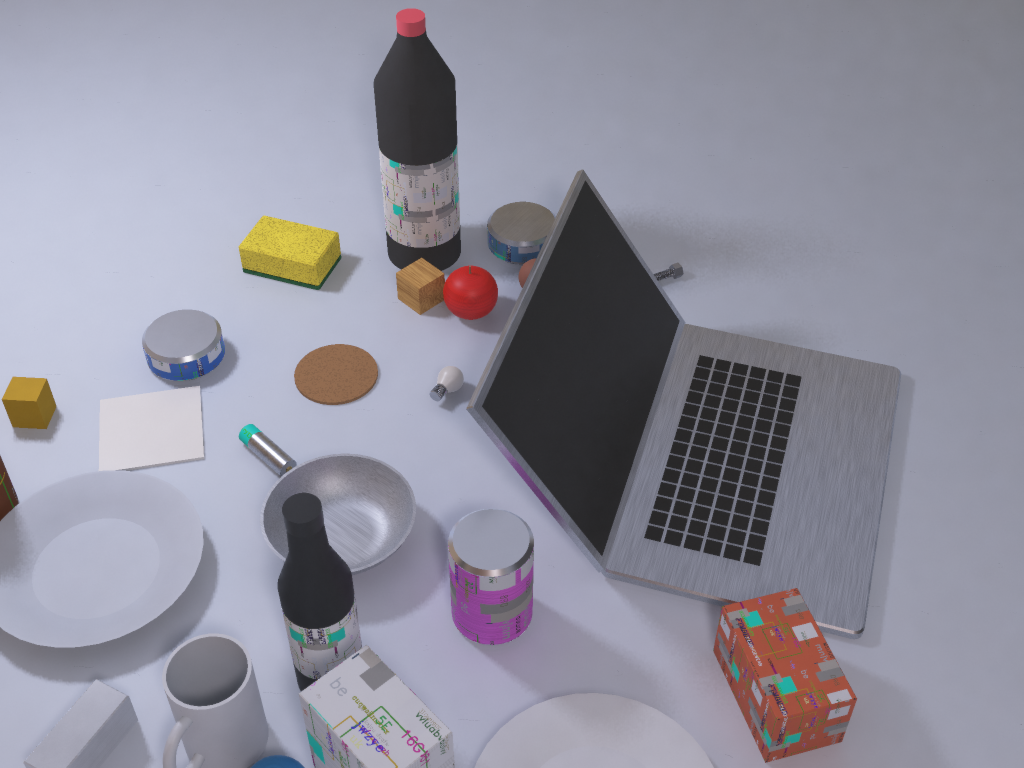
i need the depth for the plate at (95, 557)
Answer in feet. 4.0 feet
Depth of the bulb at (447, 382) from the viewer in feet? 4.5 feet
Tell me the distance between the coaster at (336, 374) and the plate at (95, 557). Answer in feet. 1.1 feet
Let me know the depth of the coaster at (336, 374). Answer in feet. 4.6 feet
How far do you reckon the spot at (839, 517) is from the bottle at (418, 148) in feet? 1.9 feet
